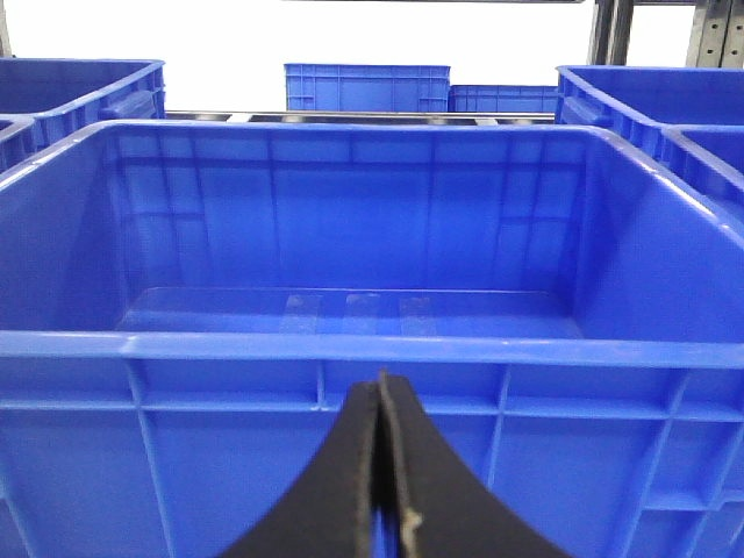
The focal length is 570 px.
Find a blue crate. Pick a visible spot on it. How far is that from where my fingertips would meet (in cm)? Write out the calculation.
Where the fingertips would meet: at (379, 421), depth ≈ 11.7 cm
Blue crate: at (344, 87), depth ≈ 135.8 cm
Forward = object depth − fingertip depth = 135.8 − 11.7 = 124.1 cm
Right of the fingertips ≈ -7.7 cm
Down from the fingertips ≈ -45.8 cm
Total distance = √(forward² + right² + down²) = √(124.1² + (-7.7)² + (-45.8)²) = 132.5 cm
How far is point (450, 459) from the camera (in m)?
0.08
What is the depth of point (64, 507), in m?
0.24
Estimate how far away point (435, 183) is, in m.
0.48
